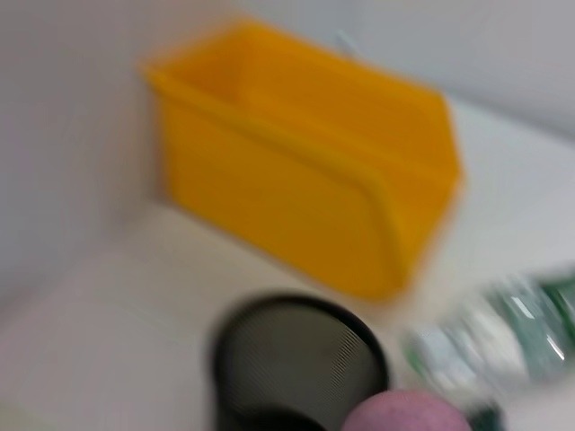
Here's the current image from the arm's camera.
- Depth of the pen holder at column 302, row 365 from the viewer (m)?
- Around 0.290 m.
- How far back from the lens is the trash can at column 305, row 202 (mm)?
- Around 389 mm.
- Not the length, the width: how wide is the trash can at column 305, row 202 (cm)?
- Around 23.4 cm.
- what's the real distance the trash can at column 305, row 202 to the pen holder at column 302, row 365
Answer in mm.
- Around 133 mm.
